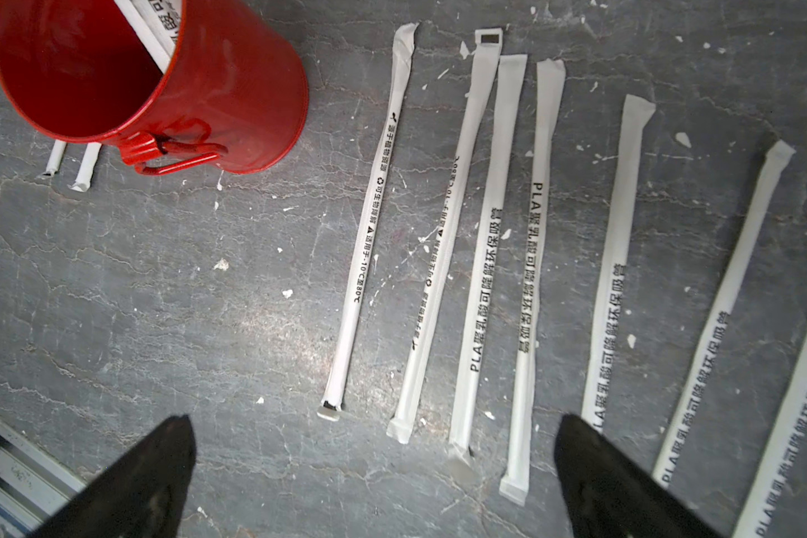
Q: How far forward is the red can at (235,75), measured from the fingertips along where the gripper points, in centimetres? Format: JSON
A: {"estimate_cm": 11.5}
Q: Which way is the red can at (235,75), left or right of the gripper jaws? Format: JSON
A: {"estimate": "left"}
